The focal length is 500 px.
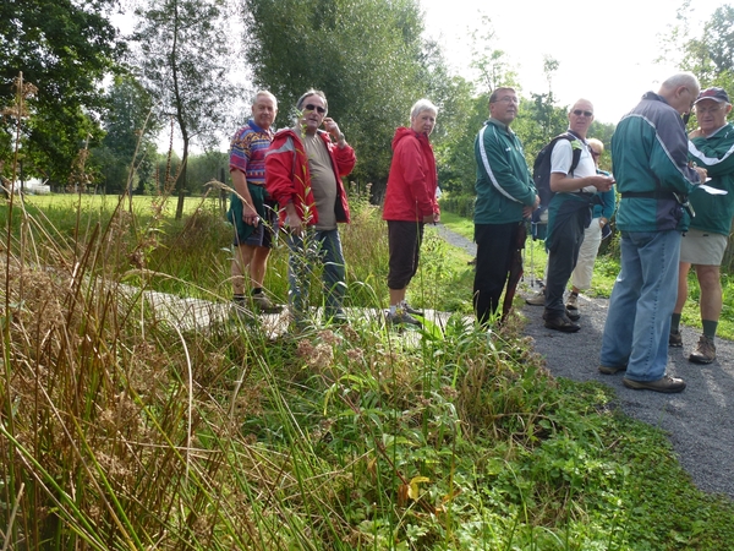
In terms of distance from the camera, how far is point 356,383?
2650mm

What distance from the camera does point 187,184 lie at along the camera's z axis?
26.0 ft

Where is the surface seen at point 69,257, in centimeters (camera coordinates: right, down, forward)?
(-118, -7, 200)

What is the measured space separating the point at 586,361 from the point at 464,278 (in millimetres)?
3516

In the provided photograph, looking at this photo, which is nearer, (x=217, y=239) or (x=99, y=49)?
(x=217, y=239)

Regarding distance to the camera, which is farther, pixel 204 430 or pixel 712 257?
pixel 712 257

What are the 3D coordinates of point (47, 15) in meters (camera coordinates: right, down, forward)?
(-8.31, -6.75, 13.11)

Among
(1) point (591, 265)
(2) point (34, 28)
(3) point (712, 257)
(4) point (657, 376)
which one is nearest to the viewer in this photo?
(4) point (657, 376)

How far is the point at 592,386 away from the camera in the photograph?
11.5 ft

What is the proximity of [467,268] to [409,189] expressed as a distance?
14.6 ft

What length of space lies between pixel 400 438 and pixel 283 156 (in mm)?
2344

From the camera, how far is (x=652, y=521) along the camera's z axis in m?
2.09

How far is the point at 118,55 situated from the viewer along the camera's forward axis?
15.7 meters

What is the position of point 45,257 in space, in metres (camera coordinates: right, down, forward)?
(-1.11, -0.06, 1.74)

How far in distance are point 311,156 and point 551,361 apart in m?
2.47

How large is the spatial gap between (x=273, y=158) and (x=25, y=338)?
8.75 ft

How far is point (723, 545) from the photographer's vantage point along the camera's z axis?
1.95m

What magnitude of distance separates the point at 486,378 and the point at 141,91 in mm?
2375

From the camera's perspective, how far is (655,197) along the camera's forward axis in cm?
349

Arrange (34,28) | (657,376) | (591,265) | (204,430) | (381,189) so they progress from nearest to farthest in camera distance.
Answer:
(204,430) → (657,376) → (591,265) → (34,28) → (381,189)

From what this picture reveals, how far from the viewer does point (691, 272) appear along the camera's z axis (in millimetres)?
8969

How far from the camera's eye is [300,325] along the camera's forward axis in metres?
2.78

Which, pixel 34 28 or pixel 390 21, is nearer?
pixel 34 28
